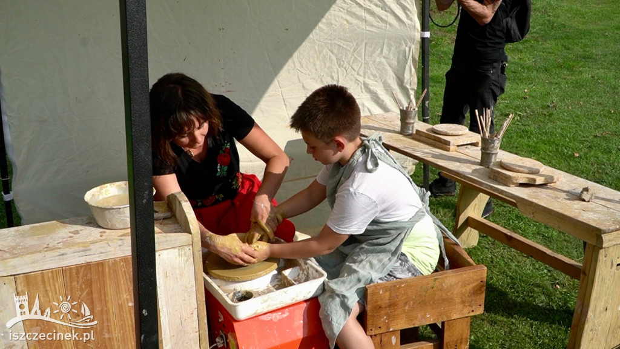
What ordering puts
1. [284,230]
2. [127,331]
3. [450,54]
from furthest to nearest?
1. [450,54]
2. [284,230]
3. [127,331]

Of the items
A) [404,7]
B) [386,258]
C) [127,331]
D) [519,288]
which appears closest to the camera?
[127,331]

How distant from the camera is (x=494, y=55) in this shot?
3.81 metres

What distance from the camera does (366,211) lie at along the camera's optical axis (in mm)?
2098

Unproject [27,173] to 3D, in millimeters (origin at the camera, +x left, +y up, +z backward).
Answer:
(1505, 5, -2975)

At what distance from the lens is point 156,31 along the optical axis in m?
3.16

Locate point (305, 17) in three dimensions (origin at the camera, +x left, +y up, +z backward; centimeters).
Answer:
(3, 99, -354)

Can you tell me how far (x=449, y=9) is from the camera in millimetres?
10836

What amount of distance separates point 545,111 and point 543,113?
0.31ft

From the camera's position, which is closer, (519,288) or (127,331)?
(127,331)

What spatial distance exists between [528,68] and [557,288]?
6.08 meters

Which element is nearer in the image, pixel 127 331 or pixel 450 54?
pixel 127 331

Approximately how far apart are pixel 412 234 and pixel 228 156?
0.99 m

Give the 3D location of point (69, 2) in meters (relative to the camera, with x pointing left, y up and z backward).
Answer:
(1.23, 0.88, -2.87)

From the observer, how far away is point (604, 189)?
2.40 meters

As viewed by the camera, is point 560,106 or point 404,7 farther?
point 560,106

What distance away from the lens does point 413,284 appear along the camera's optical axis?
2.07 m

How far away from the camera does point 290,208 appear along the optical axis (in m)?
2.55

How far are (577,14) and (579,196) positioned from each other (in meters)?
10.3

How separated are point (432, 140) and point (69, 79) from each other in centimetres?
196

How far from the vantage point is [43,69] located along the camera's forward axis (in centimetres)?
287

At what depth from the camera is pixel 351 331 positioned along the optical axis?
6.64ft

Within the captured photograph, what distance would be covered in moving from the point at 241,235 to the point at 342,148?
55cm
